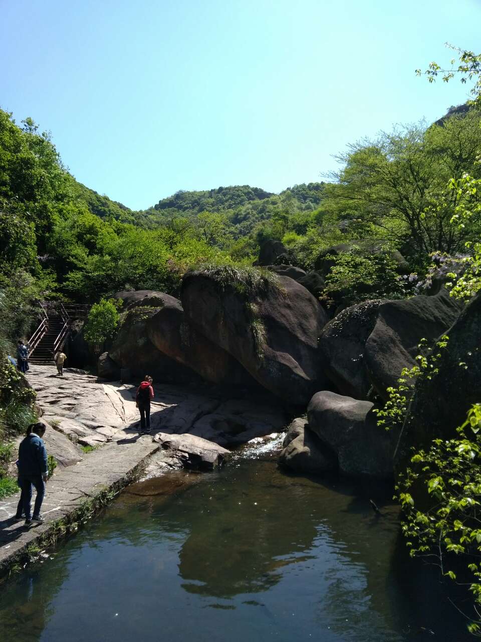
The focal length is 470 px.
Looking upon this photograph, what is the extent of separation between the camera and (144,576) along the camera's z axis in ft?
21.7

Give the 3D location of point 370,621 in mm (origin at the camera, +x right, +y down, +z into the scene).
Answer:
(1521, 3522, 5492)

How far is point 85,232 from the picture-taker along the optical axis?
34781 millimetres

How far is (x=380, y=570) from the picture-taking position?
6.59 metres

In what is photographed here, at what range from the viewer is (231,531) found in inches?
315

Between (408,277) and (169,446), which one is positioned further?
(408,277)

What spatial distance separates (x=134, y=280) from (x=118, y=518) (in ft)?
66.1

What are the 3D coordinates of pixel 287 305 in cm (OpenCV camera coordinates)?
(171, -55, 1684)

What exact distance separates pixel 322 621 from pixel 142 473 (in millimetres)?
6503

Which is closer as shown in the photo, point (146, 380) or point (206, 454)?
point (206, 454)

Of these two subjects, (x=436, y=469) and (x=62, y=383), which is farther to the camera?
(x=62, y=383)

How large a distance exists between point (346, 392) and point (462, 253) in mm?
6802

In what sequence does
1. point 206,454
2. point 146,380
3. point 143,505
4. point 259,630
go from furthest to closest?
1. point 146,380
2. point 206,454
3. point 143,505
4. point 259,630

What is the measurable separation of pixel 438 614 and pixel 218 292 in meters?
12.3

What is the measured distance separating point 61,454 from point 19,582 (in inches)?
191

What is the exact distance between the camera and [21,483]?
296 inches

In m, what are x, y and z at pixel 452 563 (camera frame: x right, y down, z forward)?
(2.96, 3.37, 6.51)

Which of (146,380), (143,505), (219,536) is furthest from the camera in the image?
(146,380)

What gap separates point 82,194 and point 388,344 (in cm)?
6147

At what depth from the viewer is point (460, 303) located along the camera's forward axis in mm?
11102

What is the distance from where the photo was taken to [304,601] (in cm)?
595

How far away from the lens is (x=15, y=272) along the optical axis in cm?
1875

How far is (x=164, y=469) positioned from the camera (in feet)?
38.0
